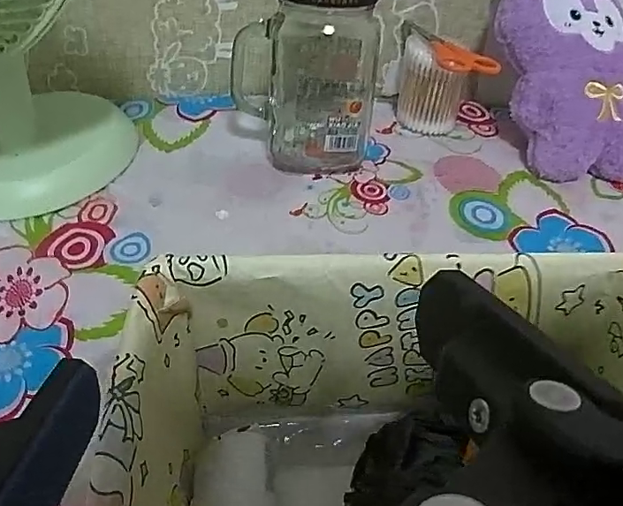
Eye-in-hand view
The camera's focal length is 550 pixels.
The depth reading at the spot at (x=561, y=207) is 39 cm.
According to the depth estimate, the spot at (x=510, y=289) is 19 cm from the camera.
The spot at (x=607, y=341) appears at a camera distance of 20 cm.
